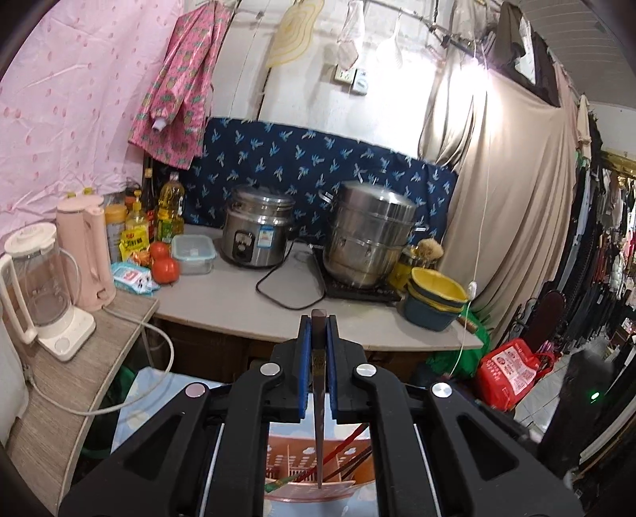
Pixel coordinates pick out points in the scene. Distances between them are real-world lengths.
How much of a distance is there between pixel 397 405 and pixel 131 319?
562 mm

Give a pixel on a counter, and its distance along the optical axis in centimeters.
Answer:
[247,302], 65.7 centimeters

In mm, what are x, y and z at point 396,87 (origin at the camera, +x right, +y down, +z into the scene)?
(387, -841, 946)

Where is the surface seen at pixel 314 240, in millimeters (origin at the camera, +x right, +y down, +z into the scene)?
(-19, -84, 1158)

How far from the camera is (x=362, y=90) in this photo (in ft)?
3.023

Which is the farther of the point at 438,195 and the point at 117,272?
the point at 438,195

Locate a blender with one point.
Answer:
(40, 286)

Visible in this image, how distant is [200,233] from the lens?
99.2 centimetres

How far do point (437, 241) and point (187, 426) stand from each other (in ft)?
3.834

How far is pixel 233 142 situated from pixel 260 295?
64.1 centimetres

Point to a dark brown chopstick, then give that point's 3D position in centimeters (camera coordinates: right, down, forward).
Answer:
[318, 402], at (0.0, 7.6, 11.3)

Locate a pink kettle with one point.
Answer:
[85,254]

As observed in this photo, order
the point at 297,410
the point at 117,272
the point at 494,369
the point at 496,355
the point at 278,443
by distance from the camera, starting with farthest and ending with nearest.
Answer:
the point at 496,355 > the point at 494,369 > the point at 117,272 > the point at 278,443 > the point at 297,410

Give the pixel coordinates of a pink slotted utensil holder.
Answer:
[306,473]

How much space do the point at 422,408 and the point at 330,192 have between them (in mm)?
1022

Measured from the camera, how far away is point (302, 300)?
73.7 cm

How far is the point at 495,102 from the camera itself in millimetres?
730

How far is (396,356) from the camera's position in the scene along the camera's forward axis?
81.4 centimetres

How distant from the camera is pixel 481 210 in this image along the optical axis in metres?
0.926

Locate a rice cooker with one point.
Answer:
[256,235]

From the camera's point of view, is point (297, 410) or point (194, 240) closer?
point (297, 410)

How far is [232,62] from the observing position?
810mm

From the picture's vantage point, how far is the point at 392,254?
0.773 meters
